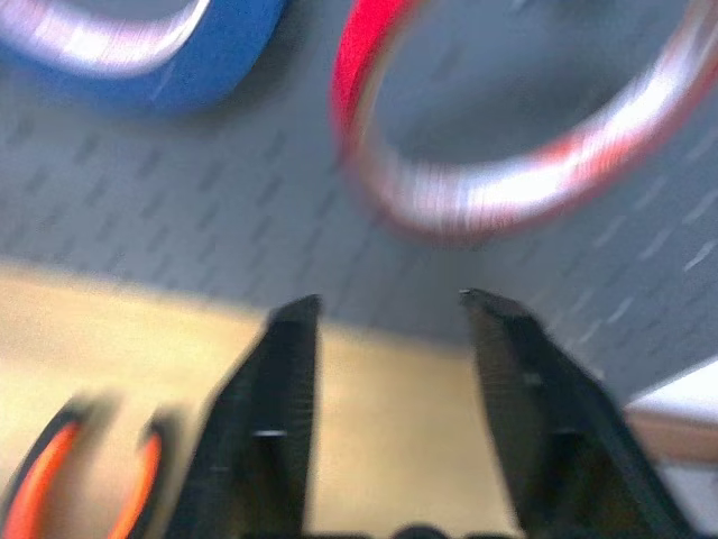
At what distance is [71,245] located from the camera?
224 millimetres

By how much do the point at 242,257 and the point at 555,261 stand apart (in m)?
0.154

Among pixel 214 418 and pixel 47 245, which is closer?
pixel 214 418

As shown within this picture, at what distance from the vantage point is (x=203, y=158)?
0.576ft

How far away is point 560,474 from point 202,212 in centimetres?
17.7

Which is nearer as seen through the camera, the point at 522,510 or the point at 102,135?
the point at 522,510

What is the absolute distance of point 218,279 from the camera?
241 mm

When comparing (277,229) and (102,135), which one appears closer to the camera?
(102,135)

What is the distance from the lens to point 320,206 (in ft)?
0.639

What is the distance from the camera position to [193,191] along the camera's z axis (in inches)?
7.50

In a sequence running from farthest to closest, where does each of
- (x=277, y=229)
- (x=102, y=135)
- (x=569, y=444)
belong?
(x=277, y=229), (x=102, y=135), (x=569, y=444)

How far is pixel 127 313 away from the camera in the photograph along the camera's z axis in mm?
250

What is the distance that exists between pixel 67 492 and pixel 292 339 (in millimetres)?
184

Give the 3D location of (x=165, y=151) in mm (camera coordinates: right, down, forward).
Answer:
(-75, -48, 173)

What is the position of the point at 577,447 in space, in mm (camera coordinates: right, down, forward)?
(33, 26, 65)

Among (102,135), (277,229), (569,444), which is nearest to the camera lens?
(569,444)

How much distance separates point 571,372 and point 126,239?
0.212 m

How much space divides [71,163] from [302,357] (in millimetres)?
159

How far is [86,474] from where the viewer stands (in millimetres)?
200

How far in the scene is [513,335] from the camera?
7.9cm

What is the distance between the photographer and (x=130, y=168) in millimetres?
181

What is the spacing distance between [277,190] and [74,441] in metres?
0.153

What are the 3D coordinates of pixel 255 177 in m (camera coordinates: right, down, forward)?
(-0.042, -0.039, 0.183)
